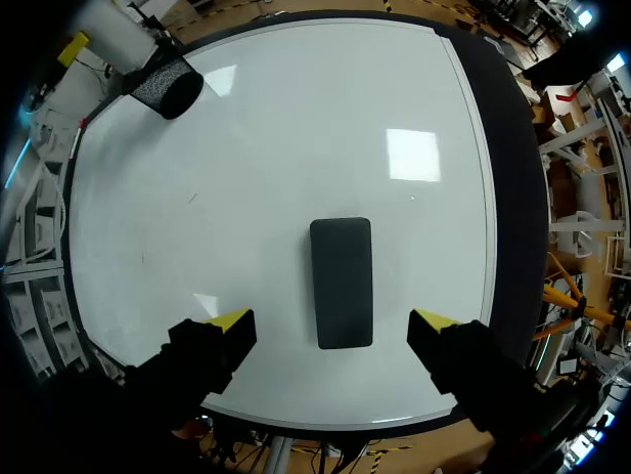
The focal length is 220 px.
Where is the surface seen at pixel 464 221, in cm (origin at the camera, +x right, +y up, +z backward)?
(15.5, 1.6, -18.6)

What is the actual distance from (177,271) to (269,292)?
0.412ft

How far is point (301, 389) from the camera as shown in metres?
0.212

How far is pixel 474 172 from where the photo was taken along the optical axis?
18.2cm

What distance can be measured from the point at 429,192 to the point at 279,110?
0.181 meters

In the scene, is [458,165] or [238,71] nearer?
[458,165]

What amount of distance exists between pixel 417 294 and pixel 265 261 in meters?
0.156

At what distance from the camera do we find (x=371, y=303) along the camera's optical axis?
0.535 ft

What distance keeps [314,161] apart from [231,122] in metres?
0.114

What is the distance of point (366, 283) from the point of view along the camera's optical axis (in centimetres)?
16.3

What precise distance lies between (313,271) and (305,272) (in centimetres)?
3.9

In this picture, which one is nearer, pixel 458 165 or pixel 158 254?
pixel 458 165

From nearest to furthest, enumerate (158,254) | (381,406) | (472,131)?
(472,131) → (381,406) → (158,254)

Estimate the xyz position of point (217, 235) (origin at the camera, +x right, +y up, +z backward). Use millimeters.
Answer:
(-106, 1, -216)

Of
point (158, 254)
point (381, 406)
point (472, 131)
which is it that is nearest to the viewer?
point (472, 131)

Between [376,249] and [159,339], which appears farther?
[159,339]

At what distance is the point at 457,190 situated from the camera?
186mm

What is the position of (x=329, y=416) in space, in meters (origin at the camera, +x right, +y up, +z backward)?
(0.015, -0.235, -0.210)

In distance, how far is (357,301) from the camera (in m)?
0.164

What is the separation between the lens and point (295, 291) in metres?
0.207

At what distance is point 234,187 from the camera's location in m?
0.212

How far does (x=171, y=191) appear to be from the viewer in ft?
0.731

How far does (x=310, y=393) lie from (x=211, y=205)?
0.812ft
